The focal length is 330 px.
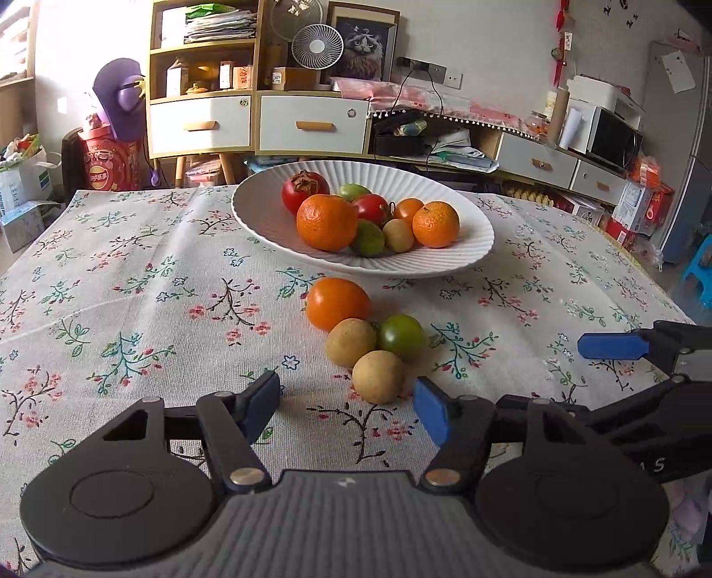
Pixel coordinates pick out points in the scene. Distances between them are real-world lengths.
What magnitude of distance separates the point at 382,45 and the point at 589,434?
4.676ft

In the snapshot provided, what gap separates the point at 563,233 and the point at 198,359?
45.5 centimetres

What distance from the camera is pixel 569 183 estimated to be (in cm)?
122.6

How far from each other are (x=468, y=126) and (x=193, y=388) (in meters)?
1.387

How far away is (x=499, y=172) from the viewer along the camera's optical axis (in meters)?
1.166

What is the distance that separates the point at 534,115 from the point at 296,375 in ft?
5.488

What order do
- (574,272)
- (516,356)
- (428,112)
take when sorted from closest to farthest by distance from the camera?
(516,356) → (574,272) → (428,112)

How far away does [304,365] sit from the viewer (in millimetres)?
175

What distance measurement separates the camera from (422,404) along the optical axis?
0.401ft

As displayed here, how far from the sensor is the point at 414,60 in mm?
1059

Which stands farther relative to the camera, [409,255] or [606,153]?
[606,153]

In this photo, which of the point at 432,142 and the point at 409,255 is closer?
the point at 409,255

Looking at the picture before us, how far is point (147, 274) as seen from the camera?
0.219 metres

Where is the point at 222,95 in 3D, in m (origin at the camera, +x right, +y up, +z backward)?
(-0.398, 0.675, -0.862)

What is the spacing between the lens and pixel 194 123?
895 mm

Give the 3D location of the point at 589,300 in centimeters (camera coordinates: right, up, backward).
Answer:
(22.9, 0.4, -25.0)

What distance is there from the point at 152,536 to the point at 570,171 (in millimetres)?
1698

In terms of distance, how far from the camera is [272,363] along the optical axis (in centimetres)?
17.3

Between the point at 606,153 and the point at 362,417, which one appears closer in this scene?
the point at 362,417

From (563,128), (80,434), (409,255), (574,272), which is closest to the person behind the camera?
(80,434)

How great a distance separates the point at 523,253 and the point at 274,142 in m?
0.954

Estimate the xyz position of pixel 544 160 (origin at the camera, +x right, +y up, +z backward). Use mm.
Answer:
(856, 618, -1141)

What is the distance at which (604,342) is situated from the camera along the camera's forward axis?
6.90 inches
